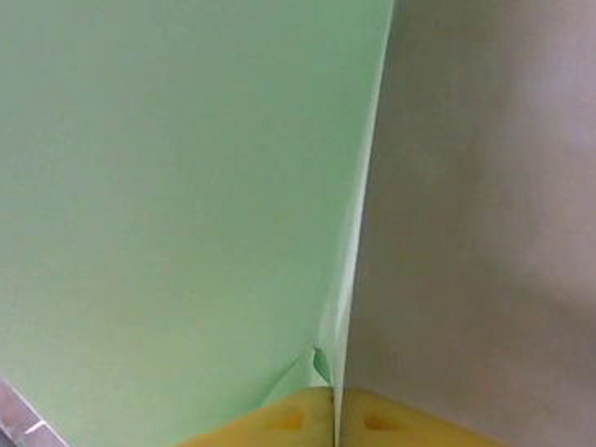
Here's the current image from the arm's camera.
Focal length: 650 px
If I'm looking through this camera, how far away is the green wing near 99,73?
A: 0.183 m B: 0.094 m
B

Pixel 385,33: less than 0.05 m from camera?
A: Yes B: No
B

I'm wondering how far the green wing near 99,73 is from pixel 385,33.
A: 0.042 m B: 0.074 m C: 0.130 m
A

Is it pixel 89,291 or pixel 457,437 that's closer to the camera?
A: pixel 89,291 B: pixel 457,437
B

How much distance separates the camera from pixel 148,237?
A: 0.333 m B: 0.105 m C: 0.227 m D: 0.155 m
B

